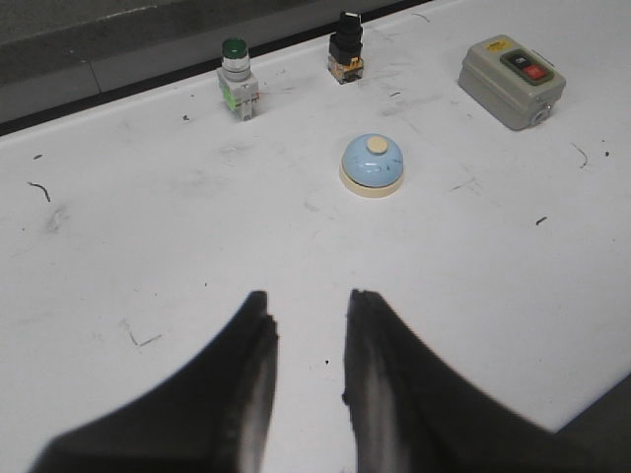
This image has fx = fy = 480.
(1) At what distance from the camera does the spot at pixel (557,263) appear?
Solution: 0.430 metres
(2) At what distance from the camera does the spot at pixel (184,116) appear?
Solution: 0.516 metres
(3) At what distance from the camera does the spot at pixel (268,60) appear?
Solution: 0.579 metres
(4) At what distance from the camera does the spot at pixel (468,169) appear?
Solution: 0.491 metres
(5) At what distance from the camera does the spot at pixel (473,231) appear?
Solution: 0.447 metres
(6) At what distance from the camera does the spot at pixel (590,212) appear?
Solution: 0.466 metres
